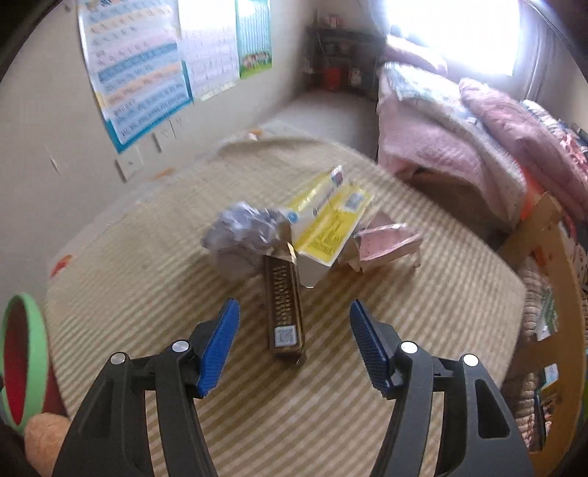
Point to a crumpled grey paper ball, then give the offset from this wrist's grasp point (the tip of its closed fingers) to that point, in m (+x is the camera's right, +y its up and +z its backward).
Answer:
(244, 234), offset (-0.035, 0.045, -0.020)

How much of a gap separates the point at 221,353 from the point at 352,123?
170.0 centimetres

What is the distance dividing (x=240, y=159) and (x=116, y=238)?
8.39 inches

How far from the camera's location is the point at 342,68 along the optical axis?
5.556 feet

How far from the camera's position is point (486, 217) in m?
0.28

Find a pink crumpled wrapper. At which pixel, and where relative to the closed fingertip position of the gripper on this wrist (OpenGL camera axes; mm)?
(385, 240), offset (77, 42, -53)

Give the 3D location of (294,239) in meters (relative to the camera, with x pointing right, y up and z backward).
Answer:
(0.000, 0.006, -0.174)

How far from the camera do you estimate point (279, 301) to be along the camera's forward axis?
144 millimetres

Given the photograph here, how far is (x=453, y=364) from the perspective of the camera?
6.4cm

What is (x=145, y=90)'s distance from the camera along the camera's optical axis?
47.3cm

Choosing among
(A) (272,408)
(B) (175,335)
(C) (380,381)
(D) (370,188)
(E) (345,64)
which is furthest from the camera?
(E) (345,64)

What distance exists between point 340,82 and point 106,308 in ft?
8.11

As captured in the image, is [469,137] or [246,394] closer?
[246,394]

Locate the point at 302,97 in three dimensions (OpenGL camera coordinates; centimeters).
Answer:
(7.5, 136.5, -173.4)

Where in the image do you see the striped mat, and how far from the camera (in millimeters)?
(146, 257), 217 millimeters

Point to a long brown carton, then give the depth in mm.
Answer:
(284, 312), 138 mm

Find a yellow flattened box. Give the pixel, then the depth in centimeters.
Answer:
(327,223), 19.7 centimeters

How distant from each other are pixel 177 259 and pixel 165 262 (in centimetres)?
1.5

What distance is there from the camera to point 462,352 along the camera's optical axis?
0.500 ft

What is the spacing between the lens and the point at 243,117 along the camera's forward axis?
1094 mm

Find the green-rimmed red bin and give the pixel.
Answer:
[26, 353]

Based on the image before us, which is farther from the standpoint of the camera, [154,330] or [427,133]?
[427,133]

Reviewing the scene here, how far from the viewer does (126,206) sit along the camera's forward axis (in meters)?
0.27
